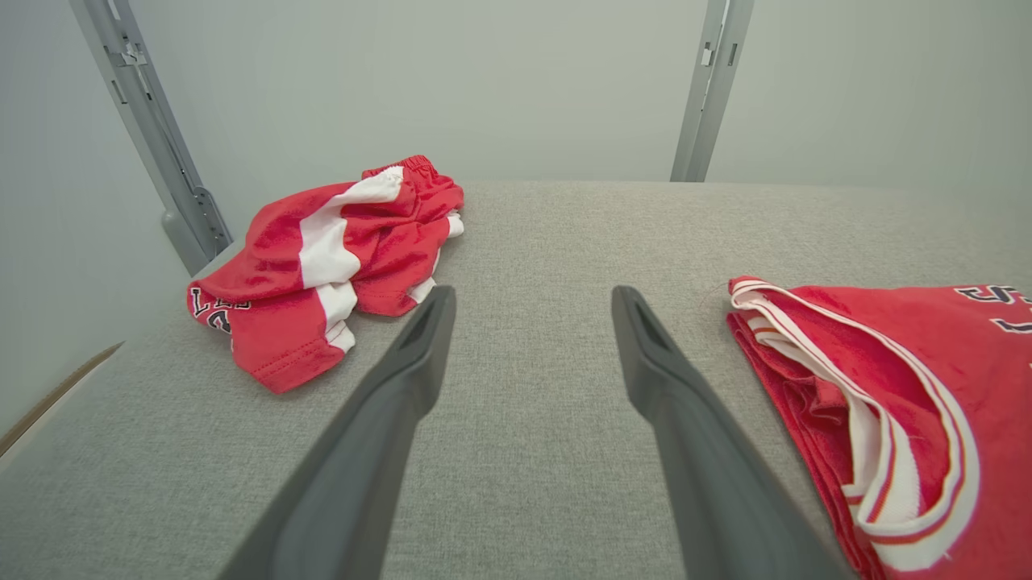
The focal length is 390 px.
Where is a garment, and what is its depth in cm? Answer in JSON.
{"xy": [339, 254], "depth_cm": 25.9}
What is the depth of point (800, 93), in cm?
70.0
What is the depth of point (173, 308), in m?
0.31
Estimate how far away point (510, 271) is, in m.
0.31
